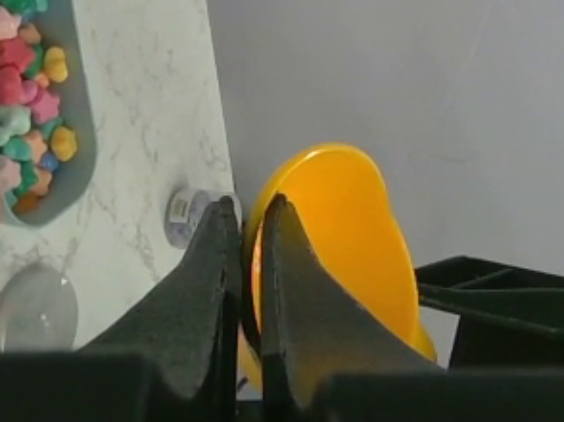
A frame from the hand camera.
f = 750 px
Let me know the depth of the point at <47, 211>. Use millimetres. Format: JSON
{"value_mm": 502}
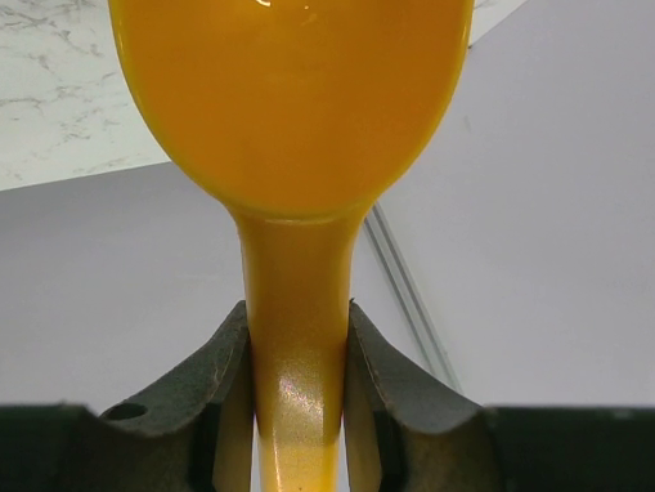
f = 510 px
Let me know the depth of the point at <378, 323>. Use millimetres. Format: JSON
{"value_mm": 766}
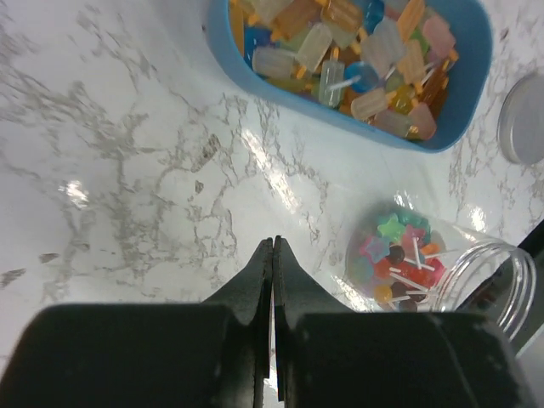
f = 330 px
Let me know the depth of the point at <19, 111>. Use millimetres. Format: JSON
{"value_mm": 164}
